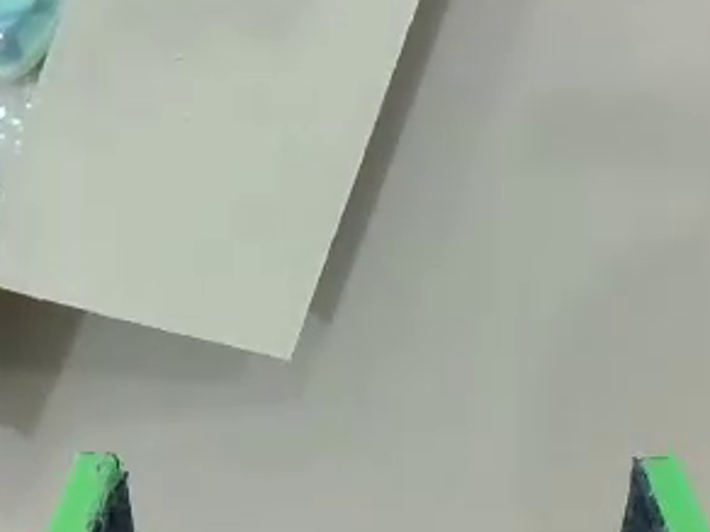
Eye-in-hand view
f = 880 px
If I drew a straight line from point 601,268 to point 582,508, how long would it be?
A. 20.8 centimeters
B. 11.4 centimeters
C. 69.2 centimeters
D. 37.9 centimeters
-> B
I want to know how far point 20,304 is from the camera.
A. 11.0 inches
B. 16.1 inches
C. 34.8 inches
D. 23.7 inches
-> B
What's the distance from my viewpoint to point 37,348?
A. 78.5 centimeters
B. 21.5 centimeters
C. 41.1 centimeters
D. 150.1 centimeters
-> C
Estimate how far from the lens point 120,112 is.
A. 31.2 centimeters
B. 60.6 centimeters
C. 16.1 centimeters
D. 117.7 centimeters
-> A
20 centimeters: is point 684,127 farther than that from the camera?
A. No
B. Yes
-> B
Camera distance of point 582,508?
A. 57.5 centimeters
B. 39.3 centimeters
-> B
